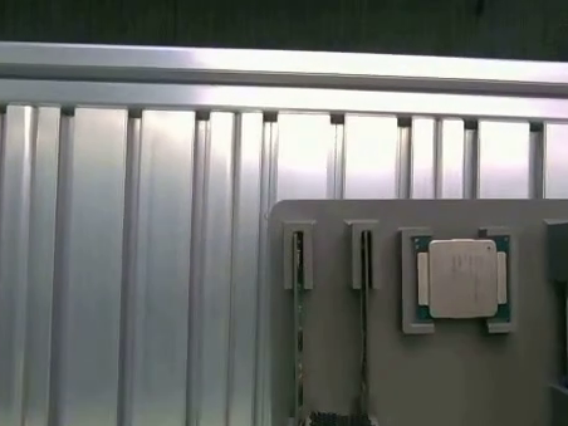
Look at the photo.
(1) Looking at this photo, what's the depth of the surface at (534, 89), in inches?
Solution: 11.7 in
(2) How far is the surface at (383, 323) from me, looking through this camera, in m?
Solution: 0.274 m
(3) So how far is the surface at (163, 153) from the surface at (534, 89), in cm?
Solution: 22.7 cm
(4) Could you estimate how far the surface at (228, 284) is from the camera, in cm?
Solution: 29.0 cm
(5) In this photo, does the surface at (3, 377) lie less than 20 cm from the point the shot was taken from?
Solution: nope
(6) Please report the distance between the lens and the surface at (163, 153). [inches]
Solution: 11.8 in
